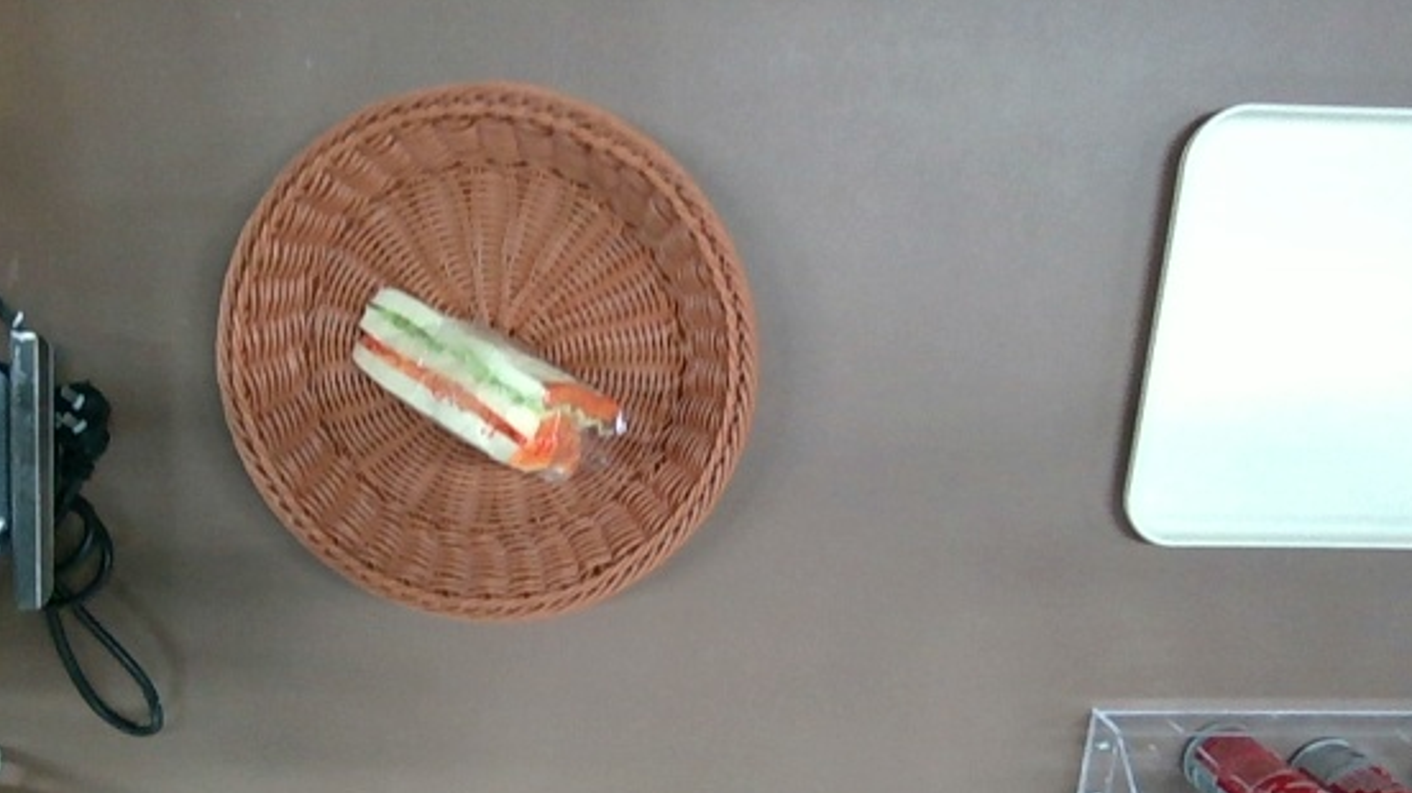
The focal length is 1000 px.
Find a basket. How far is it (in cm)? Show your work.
Position in the image: (318, 474)
Edges: (218, 351), (755, 351)
Apparent span = 755 - 218 = 537 px
True span ~ 29.8 cm
Distance = focal length * true span / apparent span = 1000 * 29.8 / 537 = 55.5 cm
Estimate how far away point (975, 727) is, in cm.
66.3
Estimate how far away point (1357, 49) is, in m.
0.565
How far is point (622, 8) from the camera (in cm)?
54.4
